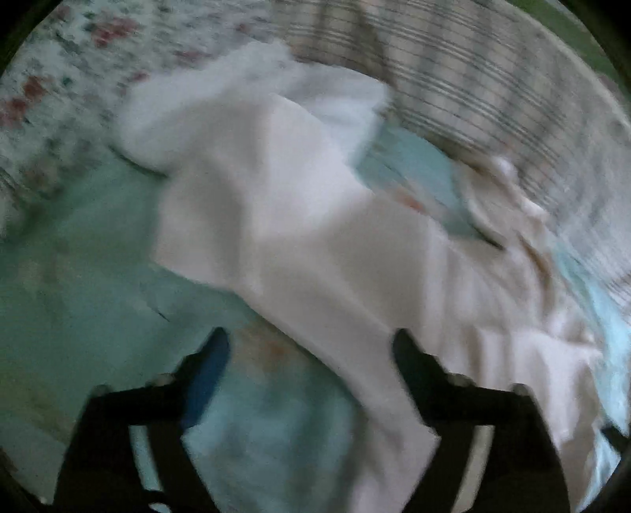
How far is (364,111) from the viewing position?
12.66 inches

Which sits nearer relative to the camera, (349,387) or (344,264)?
(349,387)

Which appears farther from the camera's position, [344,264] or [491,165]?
[491,165]

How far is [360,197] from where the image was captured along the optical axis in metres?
0.24

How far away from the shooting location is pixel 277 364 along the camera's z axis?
169 mm

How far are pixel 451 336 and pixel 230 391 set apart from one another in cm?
19.2

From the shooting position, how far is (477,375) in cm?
17.6

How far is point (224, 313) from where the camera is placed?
184 millimetres

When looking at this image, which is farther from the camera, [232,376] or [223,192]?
[223,192]

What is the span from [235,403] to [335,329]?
0.303ft

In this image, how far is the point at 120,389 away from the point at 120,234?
14.9 cm

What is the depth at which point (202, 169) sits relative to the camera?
0.18m

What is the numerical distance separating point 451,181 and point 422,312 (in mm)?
300

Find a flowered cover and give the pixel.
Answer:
[51, 98]

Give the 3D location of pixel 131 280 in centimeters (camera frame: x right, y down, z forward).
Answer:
(-15.8, 1.4, 17.2)

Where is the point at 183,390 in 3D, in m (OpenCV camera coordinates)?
(-0.041, 0.040, 0.063)

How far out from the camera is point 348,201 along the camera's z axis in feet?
0.77

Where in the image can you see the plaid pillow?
[492, 87]

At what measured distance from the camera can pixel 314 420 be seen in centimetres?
14.7
